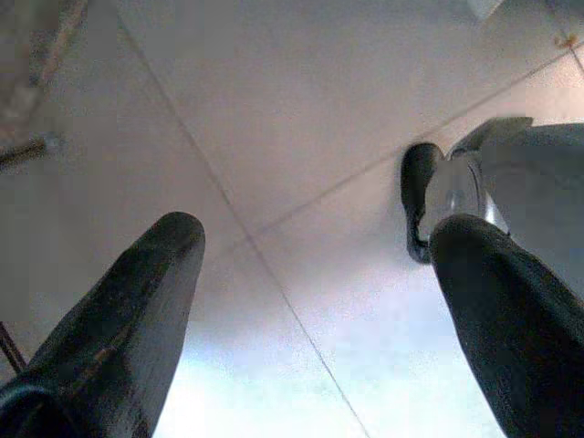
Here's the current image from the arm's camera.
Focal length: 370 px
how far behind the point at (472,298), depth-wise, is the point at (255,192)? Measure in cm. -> 53.8 centimetres
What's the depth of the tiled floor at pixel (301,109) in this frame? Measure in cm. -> 58.8 centimetres
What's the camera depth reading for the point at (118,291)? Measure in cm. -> 6.5 centimetres
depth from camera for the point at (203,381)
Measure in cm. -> 70.5 centimetres
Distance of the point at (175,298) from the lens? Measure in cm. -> 7.9 centimetres
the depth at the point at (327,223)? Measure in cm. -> 61.4 centimetres
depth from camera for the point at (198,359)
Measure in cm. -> 69.6 centimetres
